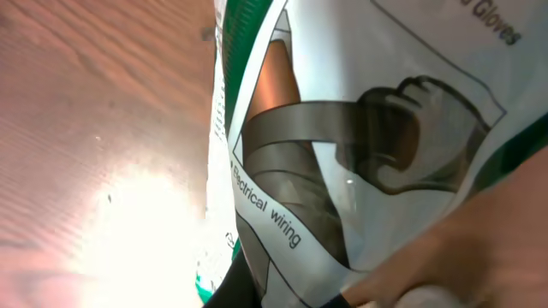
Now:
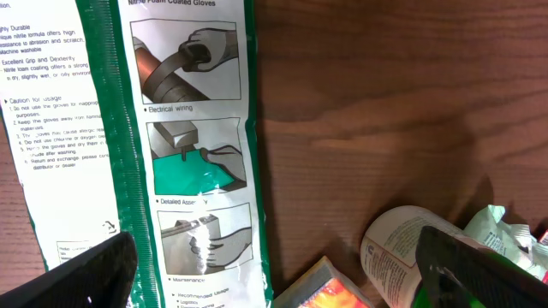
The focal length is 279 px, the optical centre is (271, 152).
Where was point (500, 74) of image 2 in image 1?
[522, 229]
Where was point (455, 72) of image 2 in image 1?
[492, 216]
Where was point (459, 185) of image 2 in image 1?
[474, 291]
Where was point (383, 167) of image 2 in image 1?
[427, 257]
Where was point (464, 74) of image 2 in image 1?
[498, 220]
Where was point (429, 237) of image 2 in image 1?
on the gripper
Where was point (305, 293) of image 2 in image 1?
out of view
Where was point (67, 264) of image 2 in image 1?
on the gripper
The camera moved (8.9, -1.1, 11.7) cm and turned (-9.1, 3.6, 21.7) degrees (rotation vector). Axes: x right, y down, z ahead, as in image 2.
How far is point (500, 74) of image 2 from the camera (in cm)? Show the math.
In image 1: (522, 229)
Lens distortion: small
Corrected for the turn = (522, 229) rotated by (9.1, -3.6, -21.7) degrees = (493, 93)
Parallax in y = 93 − 74 = 19 px
Pixels from centre = 93 − 152 = -59 px
Depth = (focal length × move down − pixels from centre × move ahead) / parallax = (279 × (-1.1) − (-59) × 11.7) / 19 = (-306.9 − (-690.3)) / 19 = 383.4 / 19 = 20.2 cm
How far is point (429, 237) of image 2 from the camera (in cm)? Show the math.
In image 1: it moves with the camera, so can't triangulate
Depth ≈ 8.8 cm
